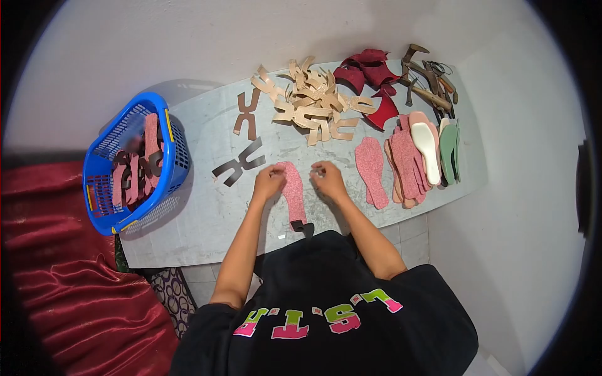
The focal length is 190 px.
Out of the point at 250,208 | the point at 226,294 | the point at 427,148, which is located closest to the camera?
the point at 226,294

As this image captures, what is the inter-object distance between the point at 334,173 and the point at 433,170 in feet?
1.254

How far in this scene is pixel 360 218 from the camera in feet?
1.516

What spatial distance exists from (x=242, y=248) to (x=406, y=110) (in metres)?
0.780

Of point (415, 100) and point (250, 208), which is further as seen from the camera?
point (415, 100)

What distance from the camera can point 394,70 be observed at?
0.642m

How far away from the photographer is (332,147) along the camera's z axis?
2.155 ft

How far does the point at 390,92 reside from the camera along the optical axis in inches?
24.24

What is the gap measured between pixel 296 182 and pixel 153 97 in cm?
59.0

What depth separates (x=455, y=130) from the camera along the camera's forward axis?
53.4 cm

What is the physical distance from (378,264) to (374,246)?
0.156 feet

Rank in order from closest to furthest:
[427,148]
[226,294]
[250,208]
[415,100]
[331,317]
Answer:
[331,317], [226,294], [250,208], [427,148], [415,100]

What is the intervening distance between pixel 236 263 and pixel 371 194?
1.613ft

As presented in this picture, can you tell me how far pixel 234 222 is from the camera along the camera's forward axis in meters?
0.671

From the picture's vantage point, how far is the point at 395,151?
604mm

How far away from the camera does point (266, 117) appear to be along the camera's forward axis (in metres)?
0.655

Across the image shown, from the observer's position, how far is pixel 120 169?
20.98 inches

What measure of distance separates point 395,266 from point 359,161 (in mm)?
391

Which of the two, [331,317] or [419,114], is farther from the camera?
[419,114]

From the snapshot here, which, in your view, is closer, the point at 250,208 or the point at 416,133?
the point at 250,208

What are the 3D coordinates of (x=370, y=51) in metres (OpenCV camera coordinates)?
(0.267, -0.489, 0.524)

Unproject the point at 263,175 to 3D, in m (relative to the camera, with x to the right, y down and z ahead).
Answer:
(-0.092, -0.037, 0.545)

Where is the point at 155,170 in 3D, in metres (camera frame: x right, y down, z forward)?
(-0.434, -0.056, 0.481)
